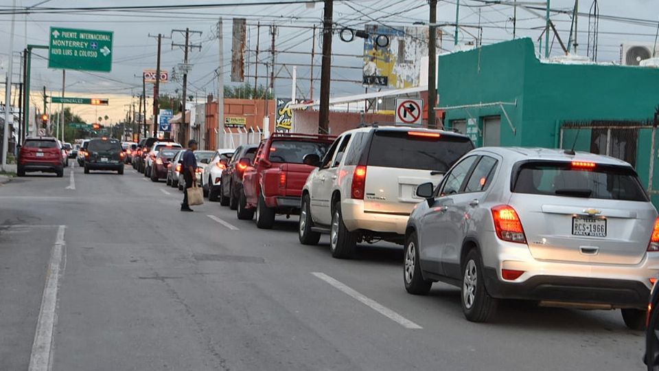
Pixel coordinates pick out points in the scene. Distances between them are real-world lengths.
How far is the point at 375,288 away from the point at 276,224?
10247mm

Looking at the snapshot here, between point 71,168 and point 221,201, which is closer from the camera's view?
point 221,201

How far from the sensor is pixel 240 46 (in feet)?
180

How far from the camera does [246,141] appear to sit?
61.7m

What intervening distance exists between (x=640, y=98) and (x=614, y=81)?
33.7 inches

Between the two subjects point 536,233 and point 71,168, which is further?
point 71,168

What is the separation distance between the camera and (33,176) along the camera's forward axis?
1766 inches

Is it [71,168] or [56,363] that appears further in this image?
[71,168]

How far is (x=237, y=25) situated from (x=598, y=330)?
46421mm

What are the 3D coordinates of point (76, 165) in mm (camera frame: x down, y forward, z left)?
(-1366, 69625, 17659)

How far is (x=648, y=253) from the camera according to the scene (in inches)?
362

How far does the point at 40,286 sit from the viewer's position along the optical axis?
11148 mm

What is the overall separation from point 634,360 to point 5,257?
29.3 feet

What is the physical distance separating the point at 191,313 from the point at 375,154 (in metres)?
5.21

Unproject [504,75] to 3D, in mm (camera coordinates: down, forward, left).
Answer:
(-3017, 27312, -4784)

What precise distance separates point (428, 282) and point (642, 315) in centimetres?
247

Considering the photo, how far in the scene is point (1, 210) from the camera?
22422 mm

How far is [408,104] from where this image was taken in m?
25.5

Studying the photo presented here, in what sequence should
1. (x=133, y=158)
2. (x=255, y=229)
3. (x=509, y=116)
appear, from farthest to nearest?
(x=133, y=158), (x=509, y=116), (x=255, y=229)

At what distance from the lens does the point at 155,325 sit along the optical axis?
8938 millimetres

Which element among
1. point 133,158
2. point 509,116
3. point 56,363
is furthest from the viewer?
point 133,158

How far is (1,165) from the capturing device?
48000mm

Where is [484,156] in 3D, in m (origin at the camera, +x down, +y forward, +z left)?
(-0.30, 10.34, -1.61)
